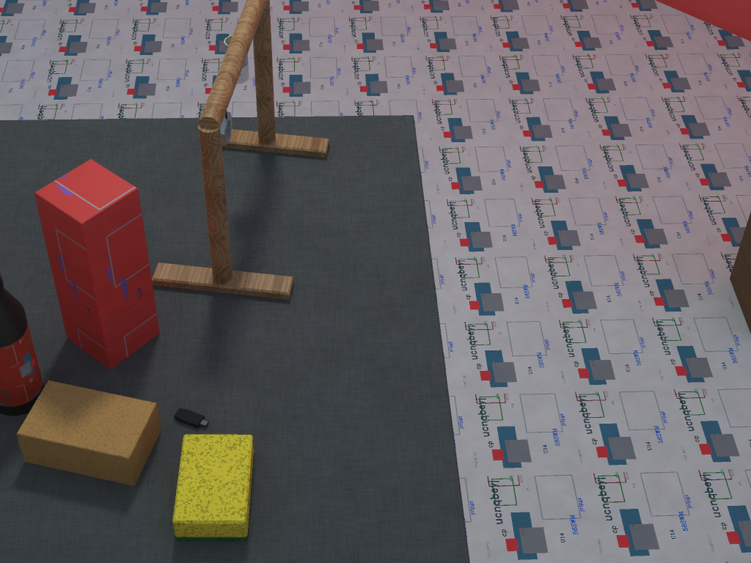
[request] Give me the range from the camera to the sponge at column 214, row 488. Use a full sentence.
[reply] The photo places the sponge at column 214, row 488 at a depth of 1.14 m.
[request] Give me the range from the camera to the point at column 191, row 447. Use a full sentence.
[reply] The photo places the point at column 191, row 447 at a depth of 1.18 m.
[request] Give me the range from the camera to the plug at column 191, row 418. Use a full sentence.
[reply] The photo places the plug at column 191, row 418 at a depth of 1.24 m.
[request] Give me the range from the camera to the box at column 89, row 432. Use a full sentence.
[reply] The photo places the box at column 89, row 432 at a depth of 1.17 m.
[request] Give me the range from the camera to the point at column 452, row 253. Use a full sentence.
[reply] The photo places the point at column 452, row 253 at a depth of 2.77 m.
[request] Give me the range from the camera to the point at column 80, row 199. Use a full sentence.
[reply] The photo places the point at column 80, row 199 at a depth of 1.17 m.
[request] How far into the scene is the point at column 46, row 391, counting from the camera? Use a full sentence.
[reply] From where the picture was taken, the point at column 46, row 391 is about 1.21 m away.
